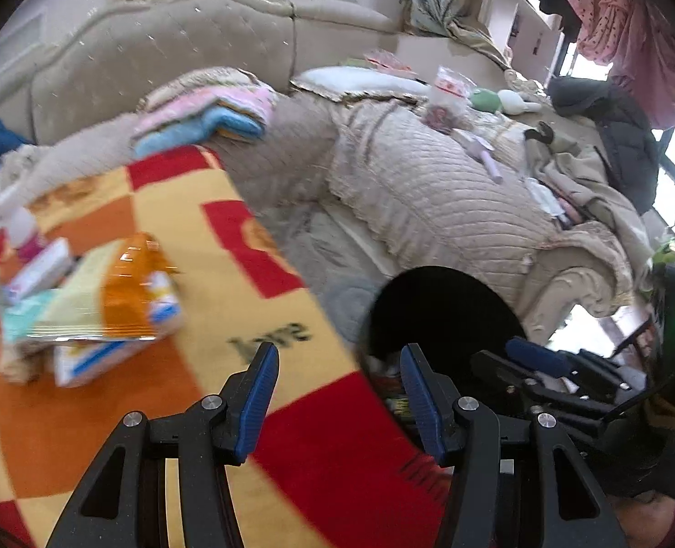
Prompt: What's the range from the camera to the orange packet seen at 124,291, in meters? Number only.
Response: 0.146

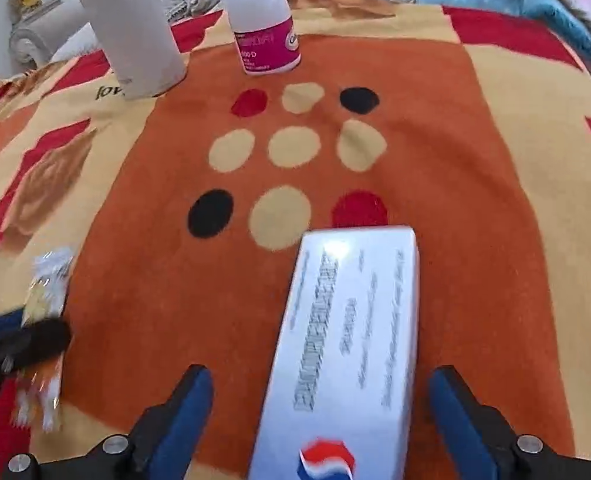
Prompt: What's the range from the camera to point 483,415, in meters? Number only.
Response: 0.076

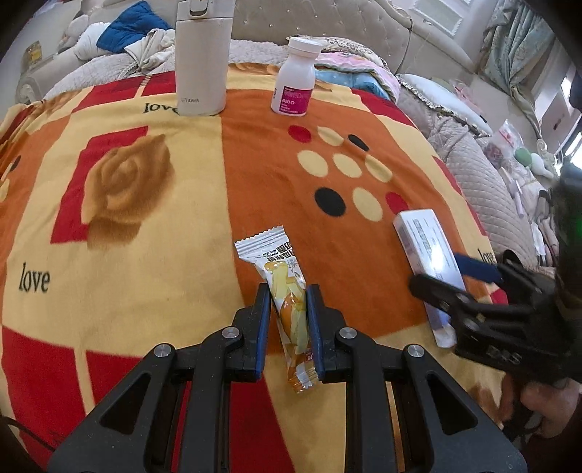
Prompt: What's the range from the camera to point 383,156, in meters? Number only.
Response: 0.252

